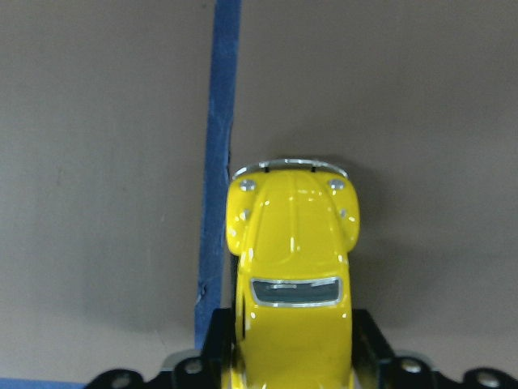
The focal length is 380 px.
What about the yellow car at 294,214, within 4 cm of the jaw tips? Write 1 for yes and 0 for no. 0
